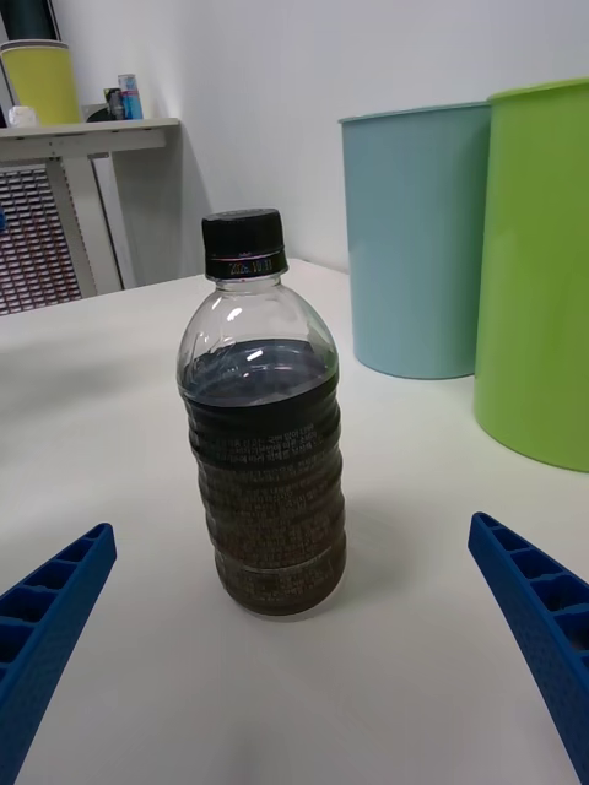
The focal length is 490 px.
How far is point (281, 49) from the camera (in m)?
0.82
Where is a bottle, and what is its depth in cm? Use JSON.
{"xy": [263, 423], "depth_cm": 18.2}
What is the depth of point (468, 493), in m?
0.30
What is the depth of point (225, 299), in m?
0.19
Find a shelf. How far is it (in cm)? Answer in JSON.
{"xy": [86, 135], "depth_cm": 130.5}
